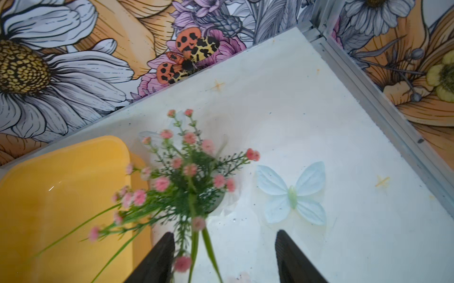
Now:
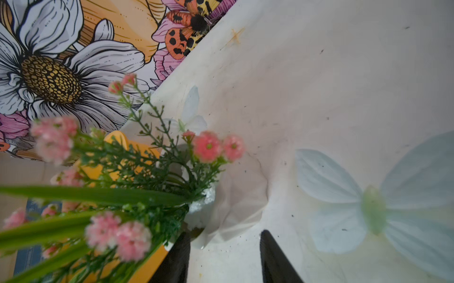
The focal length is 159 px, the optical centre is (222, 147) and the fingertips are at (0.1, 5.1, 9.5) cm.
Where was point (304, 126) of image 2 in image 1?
[261, 152]
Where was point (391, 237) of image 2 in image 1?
[299, 209]
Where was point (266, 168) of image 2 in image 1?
[240, 176]
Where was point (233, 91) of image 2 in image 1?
[215, 122]
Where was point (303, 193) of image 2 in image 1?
[260, 190]
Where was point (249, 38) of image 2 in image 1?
[228, 91]
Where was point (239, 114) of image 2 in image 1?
[220, 139]
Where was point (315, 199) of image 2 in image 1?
[266, 194]
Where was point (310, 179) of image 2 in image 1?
[264, 182]
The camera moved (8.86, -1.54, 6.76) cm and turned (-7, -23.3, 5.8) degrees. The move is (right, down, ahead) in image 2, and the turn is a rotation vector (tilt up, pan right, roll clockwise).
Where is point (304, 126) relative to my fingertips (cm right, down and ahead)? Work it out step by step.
Same point in image 1: (261, 152)
Lens distortion: small
With the camera's turn undone = (261, 152) rotated by (7, 23.3, -5.8) degrees = (342, 123)
Disparity in x = 342 - 304 = 38 px
Pixels from centre = 342 - 222 = 120 px
Depth = (focal length * move right - pixels from centre * move ahead) / disparity = (159 * 8.86 - 120 * 6.76) / 38 = (1408.74 - 811.2) / 38 = 597.54 / 38 = 15.7 cm
Right of the camera ≈ 8.0 cm
Down from the camera ≈ -1.9 cm
From the fingertips = (right, down, depth) - fingertips = (8.0, -1.9, 15.7) - (0.1, 5.1, 9.5) = (7.9, -7.0, 6.2) cm
Is that point where the fingertips would close? no
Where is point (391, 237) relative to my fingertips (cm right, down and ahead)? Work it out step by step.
Same point in image 1: (299, 209)
Lens distortion: small
With the camera's turn undone = (299, 209) rotated by (7, 23.3, -5.8) degrees = (407, 191)
Disparity in y = 191 - 237 = -46 px
Pixels from centre = 191 - 147 = 44 px
Depth = (focal length * move down - pixels from centre * move ahead) / disparity = (159 * (-1.54) - 44 * 6.76) / (-46) = (-244.86 - 297.44) / (-46) = -542.3 / (-46) = 11.8 cm
Right of the camera ≈ 12.6 cm
Down from the camera ≈ 6.2 cm
From the fingertips = (right, down, depth) - fingertips = (12.6, 6.2, 11.8) - (0.1, 5.1, 9.5) = (12.5, 1.1, 2.3) cm
Is that point where the fingertips would close? no
